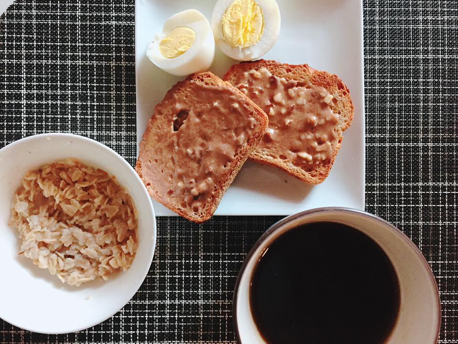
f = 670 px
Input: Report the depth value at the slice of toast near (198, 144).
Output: 51.4 centimeters.
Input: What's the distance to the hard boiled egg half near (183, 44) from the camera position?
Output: 50.8 centimeters.
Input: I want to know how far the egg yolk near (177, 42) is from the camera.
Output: 51.0 centimeters.
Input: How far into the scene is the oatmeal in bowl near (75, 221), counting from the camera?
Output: 50.6 centimeters.
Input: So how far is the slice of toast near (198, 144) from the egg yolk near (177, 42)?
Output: 7.8 centimeters.
